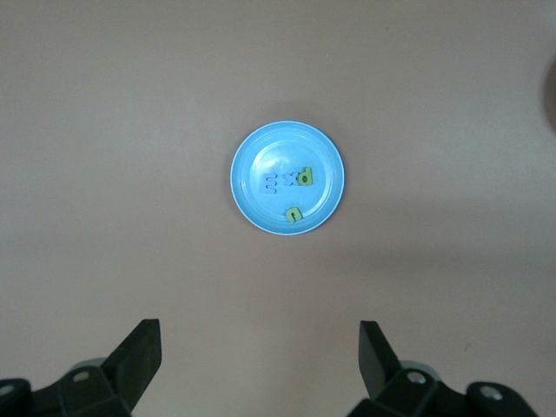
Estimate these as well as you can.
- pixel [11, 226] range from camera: 0.647 m.
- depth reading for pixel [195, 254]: 0.639 m.
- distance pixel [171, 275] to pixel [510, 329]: 0.654 m.
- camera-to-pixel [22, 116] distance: 0.618 m.
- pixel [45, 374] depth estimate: 0.686 m.
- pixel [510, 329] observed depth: 0.633 m.
